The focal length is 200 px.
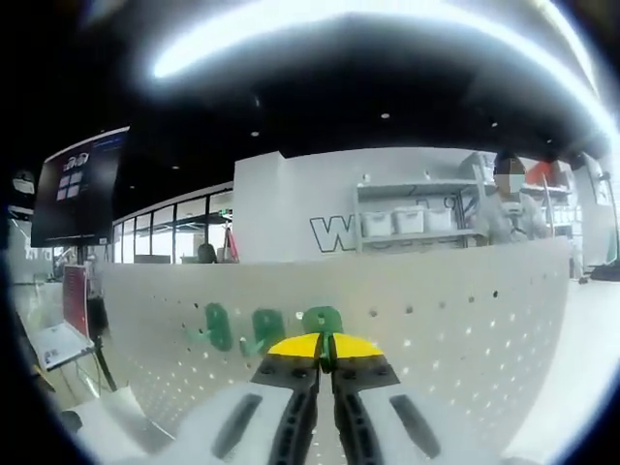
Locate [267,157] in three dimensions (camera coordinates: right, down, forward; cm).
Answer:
(-78.3, -115.6, 270.6)

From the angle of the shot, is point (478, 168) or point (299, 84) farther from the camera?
point (478, 168)

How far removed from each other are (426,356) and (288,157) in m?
3.167

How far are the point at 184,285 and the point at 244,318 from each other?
0.236 ft

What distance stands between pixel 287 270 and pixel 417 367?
124mm

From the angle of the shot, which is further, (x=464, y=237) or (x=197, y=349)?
(x=464, y=237)

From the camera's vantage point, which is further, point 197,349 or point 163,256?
point 163,256

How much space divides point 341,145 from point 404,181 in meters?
1.172

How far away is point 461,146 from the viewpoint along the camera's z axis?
7.974ft

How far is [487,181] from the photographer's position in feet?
5.828

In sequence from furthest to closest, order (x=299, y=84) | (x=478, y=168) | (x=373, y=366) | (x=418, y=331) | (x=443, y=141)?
(x=443, y=141) → (x=478, y=168) → (x=299, y=84) → (x=418, y=331) → (x=373, y=366)

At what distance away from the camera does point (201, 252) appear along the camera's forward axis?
6.047ft

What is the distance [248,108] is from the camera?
186.7 centimetres

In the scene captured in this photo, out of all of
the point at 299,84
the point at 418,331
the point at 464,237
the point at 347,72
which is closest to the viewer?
the point at 418,331

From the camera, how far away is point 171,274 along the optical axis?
16.1 cm

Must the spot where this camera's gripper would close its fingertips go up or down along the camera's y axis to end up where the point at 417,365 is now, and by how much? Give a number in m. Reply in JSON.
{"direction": "down", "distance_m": 0.041}

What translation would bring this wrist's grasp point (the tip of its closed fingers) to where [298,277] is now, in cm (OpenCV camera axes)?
(-2.8, -2.8, 1.3)

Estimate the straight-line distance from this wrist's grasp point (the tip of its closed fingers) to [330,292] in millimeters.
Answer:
21

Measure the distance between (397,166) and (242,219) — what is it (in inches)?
89.13

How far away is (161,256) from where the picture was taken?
221.0 centimetres

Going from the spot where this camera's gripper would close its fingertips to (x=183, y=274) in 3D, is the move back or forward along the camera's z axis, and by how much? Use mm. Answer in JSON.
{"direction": "forward", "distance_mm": 31}

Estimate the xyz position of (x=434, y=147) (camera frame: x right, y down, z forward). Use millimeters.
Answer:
(1667, -1346, 2512)

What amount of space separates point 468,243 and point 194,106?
147.38 inches

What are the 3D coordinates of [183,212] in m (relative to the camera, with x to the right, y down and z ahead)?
(-3.128, -0.573, 3.823)

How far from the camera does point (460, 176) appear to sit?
2349mm

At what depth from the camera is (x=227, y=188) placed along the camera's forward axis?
3.592 m

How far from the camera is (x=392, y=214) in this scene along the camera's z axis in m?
1.968
